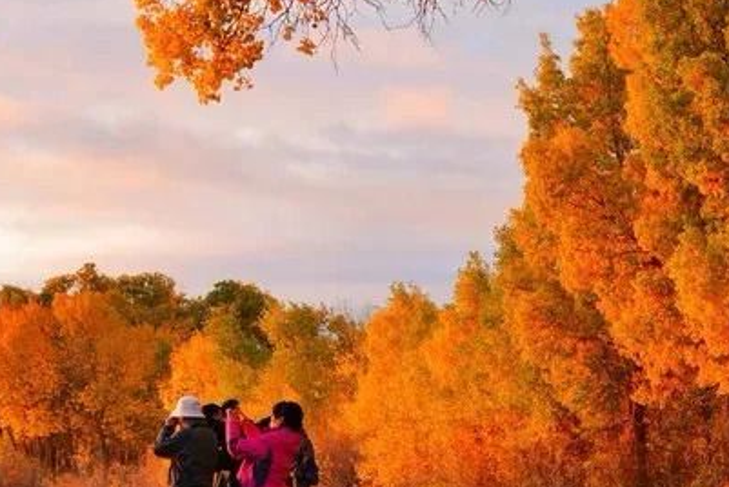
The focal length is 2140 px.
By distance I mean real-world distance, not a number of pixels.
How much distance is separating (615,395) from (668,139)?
7192 mm

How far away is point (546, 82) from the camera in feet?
143

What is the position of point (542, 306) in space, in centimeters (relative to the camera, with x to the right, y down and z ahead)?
(362, 128, 4344)

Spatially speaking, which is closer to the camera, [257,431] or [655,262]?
[257,431]

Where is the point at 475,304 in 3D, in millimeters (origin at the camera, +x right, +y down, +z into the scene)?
(2512, 1380, 48444)

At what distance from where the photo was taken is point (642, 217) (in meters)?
39.3

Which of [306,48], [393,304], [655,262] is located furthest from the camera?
[393,304]

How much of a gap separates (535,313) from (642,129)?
613 cm

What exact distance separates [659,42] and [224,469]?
21.6 meters

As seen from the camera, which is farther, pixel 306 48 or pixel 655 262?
pixel 655 262

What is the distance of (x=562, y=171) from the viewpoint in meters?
42.1

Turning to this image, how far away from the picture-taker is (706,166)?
123 ft

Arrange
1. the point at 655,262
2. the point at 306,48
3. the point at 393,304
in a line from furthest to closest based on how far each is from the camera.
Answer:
1. the point at 393,304
2. the point at 655,262
3. the point at 306,48

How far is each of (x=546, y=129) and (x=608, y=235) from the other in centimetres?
341

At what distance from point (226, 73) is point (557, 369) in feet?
94.1

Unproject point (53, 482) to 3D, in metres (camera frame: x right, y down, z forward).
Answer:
(-7.56, 5.84, 52.92)

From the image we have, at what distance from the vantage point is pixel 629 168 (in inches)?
1622

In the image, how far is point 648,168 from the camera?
39.4 metres

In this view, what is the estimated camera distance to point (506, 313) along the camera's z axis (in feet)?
147

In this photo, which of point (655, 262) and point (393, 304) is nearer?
point (655, 262)

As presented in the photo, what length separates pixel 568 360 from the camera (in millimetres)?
43334

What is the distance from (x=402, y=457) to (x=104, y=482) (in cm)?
763

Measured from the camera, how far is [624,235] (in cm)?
4111
